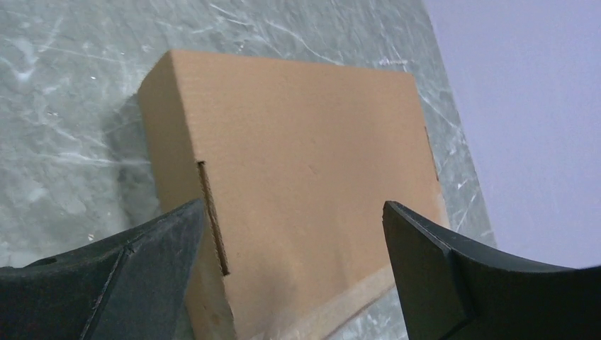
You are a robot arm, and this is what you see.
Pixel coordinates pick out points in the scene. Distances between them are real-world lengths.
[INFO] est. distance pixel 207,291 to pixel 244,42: 20.1 cm
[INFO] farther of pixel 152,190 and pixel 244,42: pixel 244,42
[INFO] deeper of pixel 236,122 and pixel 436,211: pixel 436,211
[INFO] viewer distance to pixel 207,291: 16.5 cm
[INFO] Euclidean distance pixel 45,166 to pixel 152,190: 5.5 cm
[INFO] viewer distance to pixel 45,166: 16.3 cm
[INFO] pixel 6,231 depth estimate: 14.9 cm
